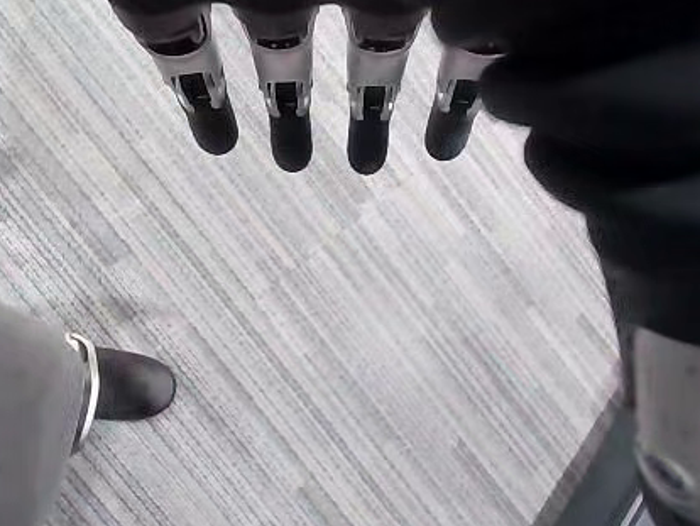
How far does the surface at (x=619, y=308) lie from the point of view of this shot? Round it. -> 0.08 m
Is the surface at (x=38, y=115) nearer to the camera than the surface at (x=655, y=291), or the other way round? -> The surface at (x=655, y=291)
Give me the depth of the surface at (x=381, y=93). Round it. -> 0.16 m
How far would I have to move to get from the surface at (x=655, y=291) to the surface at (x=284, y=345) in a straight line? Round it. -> 0.55 m
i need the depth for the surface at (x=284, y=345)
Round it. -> 0.60 m
